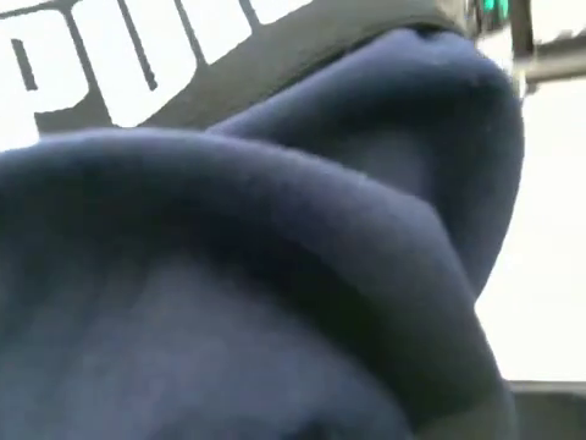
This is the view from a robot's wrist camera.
camera depth of the spot at (573, 191) (m): 0.561
d(the spot at (573, 191), the spot at (568, 61)) (m): 0.622
the spot at (538, 59) camera range (m): 1.019
the spot at (568, 61) observed depth (m): 0.999
